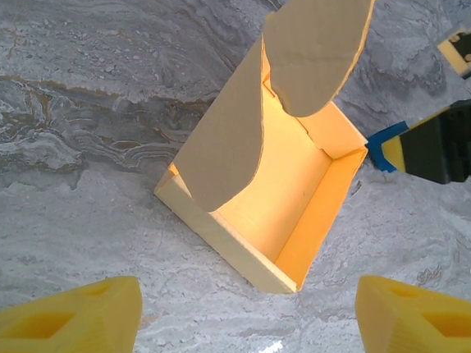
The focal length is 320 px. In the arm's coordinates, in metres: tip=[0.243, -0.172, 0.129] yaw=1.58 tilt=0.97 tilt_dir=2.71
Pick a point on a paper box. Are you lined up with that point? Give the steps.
Paper box: pixel (264, 188)
Where the gripper would land if lowered vertically: (142, 300)
Offset right in the picture: about 0.086 m
Offset up in the picture: about 0.084 m
Picture right, in the arm's axes = (cos(yaw), sin(yaw)) = (cos(1.58), sin(1.58)) = (-0.009, 1.000)
Picture up, in the arm's axes = (-sin(yaw), cos(yaw)) = (-1.000, -0.009)
Move = offset right * picture right + offset up * picture up = 0.086 * (-0.009, 1.000) + 0.084 * (-1.000, -0.009) = (-0.085, 0.085) m
Target = tip + move = (0.243, -0.172) + (-0.085, 0.085) = (0.158, -0.087) m
Distance to move = sqrt((-0.085)^2 + 0.085^2) = 0.120 m
Lined up (within 0.02 m)? 0.120 >= 0.02, so no
